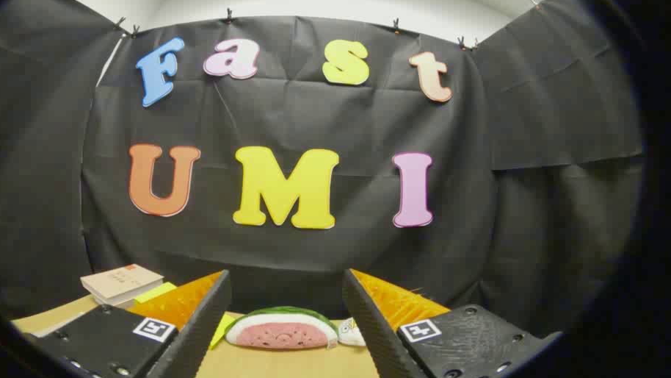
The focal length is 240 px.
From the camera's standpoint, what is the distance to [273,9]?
76.0 centimetres

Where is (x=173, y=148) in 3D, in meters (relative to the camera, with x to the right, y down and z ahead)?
(-0.574, -0.158, 0.691)

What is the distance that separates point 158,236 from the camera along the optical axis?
2.161 feet

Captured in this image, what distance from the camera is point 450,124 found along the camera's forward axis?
33.81 inches

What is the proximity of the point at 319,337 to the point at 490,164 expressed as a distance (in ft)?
3.24

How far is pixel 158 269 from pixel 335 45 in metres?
1.22

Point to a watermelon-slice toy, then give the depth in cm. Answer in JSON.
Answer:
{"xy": [282, 329], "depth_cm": 45.8}

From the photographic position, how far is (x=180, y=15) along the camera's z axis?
26.52 inches

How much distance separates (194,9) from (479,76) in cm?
153.7

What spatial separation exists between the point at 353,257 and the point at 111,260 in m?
0.99

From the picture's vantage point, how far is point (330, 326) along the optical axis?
0.50 metres

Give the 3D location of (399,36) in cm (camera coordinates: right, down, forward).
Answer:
(34.4, -80.4, 86.7)

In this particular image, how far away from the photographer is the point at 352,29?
2.664 ft

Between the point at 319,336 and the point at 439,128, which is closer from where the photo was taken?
the point at 319,336

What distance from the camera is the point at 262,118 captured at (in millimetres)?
738

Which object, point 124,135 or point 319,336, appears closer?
point 319,336

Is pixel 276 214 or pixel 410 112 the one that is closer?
pixel 276 214

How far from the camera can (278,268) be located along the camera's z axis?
2.384ft
